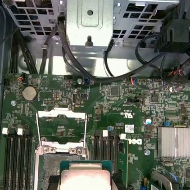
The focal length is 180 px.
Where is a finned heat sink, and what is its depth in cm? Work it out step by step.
Location: (175, 141)
Edges: (175, 127), (175, 157)
Size in pixels = 157 − 127 = 30 px
Physical size ≈ 4.1 cm
Distance = focal length × physical size ÷ size in pixels = 180 × 4.1 ÷ 30 = 24.6 cm
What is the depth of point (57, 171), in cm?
24.9
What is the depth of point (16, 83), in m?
0.262
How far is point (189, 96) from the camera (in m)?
0.259
